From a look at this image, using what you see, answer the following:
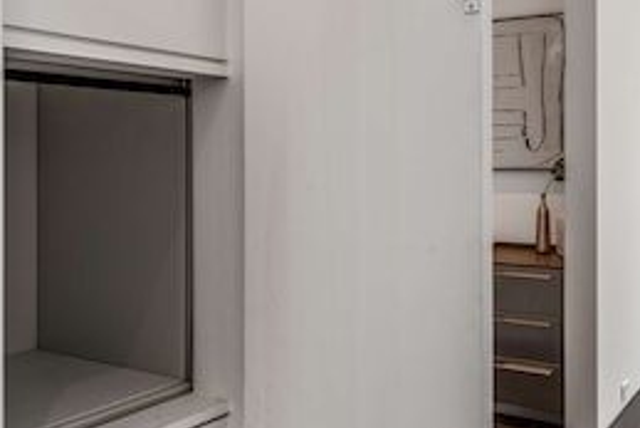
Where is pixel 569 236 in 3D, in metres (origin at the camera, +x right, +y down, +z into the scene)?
(1.30, 0.12, 3.44)

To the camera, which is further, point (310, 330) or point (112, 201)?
point (112, 201)

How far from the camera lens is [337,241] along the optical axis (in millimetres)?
1309

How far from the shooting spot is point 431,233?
121 centimetres

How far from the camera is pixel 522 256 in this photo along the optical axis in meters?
3.83

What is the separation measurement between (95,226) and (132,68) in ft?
1.89

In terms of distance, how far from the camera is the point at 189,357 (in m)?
1.61

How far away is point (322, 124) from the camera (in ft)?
4.34

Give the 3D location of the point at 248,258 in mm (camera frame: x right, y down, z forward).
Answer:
(-127, 84, 1466)

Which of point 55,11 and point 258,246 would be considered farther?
point 258,246

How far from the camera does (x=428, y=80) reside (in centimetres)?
118

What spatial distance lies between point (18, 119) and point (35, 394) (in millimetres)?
707

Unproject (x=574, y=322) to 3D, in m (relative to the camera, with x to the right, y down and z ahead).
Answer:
(1.34, 0.57, 3.48)

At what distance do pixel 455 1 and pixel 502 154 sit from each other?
10.5 ft

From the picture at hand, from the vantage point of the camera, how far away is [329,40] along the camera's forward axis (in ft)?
4.25

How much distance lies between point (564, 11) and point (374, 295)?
300 centimetres

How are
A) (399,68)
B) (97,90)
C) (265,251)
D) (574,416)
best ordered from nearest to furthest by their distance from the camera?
1. (399,68)
2. (265,251)
3. (97,90)
4. (574,416)

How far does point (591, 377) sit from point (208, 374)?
2.50 metres

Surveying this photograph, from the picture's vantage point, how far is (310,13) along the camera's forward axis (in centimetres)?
133

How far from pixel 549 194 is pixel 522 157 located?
0.97 ft

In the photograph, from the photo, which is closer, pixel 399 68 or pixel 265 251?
pixel 399 68

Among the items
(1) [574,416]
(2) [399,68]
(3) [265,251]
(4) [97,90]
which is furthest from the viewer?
(1) [574,416]

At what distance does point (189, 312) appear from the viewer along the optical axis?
63.1 inches
